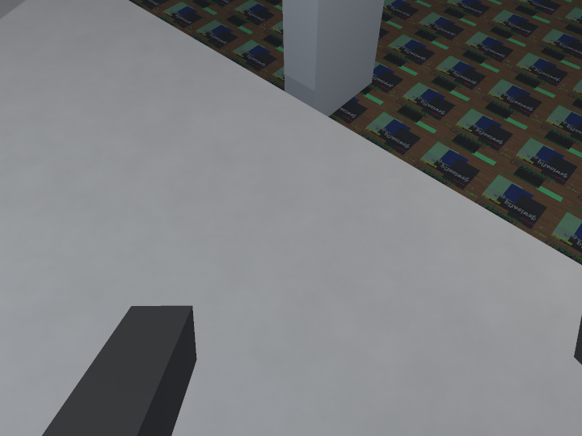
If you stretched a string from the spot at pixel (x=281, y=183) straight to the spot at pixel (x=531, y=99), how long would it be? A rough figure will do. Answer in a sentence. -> It comes to 176 centimetres.
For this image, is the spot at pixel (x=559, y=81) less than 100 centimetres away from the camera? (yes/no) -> no
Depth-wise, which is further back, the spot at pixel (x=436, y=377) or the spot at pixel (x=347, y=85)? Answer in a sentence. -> My answer is the spot at pixel (x=347, y=85).
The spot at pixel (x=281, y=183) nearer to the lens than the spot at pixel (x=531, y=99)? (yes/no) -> yes
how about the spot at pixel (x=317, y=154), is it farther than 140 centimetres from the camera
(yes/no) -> no
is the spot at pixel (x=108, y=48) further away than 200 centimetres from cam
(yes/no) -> no
